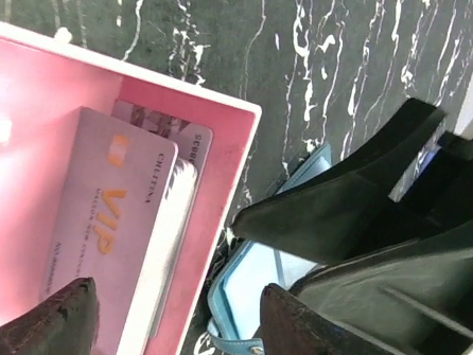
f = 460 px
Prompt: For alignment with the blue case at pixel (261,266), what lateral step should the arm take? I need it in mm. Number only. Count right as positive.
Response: 61

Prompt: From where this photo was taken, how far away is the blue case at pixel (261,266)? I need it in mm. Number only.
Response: 343

